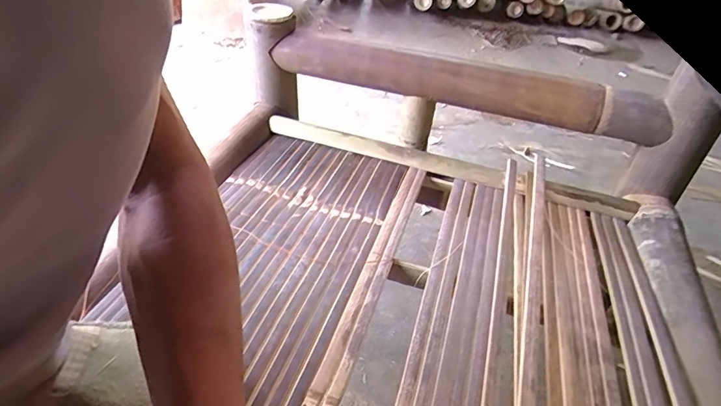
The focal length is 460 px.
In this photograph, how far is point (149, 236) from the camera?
0.972 feet

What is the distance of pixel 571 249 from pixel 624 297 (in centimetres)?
9.0

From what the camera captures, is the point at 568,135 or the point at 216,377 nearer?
the point at 216,377

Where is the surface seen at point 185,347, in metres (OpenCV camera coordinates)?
(-0.105, 0.087, 0.275)

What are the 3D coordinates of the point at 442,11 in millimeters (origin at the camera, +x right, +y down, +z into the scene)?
(420, -986, 2356)

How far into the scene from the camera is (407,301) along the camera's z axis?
0.888 meters

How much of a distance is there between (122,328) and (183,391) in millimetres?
183

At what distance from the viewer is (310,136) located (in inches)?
30.95

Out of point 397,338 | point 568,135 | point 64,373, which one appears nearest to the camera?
point 64,373

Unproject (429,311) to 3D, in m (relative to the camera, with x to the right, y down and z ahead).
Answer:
(0.074, 0.116, 0.486)

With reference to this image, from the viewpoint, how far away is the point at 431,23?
231.7 centimetres

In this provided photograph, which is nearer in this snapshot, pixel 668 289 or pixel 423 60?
pixel 668 289

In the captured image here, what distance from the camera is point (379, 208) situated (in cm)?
64.1

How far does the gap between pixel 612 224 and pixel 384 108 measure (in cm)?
97.1

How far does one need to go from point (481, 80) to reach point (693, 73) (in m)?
0.262

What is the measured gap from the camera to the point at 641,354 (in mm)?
454

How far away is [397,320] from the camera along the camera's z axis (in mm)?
853

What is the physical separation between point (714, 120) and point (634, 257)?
175 millimetres

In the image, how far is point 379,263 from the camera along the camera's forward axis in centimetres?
54.8

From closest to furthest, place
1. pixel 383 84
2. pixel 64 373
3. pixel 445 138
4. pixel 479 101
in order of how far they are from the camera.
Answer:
pixel 64 373
pixel 479 101
pixel 383 84
pixel 445 138

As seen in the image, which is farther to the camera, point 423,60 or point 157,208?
point 423,60

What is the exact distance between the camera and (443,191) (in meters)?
0.736

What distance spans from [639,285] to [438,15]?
2092 millimetres
